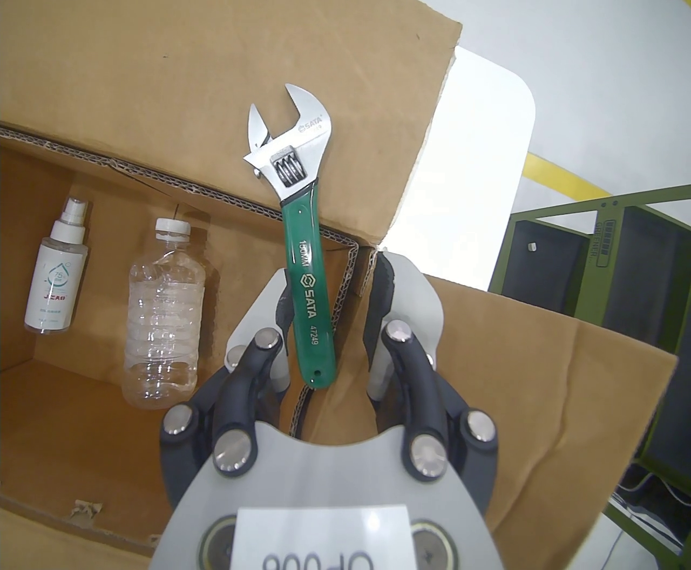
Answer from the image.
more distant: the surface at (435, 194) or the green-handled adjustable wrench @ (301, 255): surface at (435, 194)
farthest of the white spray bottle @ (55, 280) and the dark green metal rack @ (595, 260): dark green metal rack
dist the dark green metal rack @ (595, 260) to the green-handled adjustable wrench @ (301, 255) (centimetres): 77
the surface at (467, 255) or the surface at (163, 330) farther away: surface at (467, 255)
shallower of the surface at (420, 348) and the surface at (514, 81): surface at (420, 348)
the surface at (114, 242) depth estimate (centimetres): 27
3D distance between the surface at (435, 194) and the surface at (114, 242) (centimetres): 37
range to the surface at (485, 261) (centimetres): 33
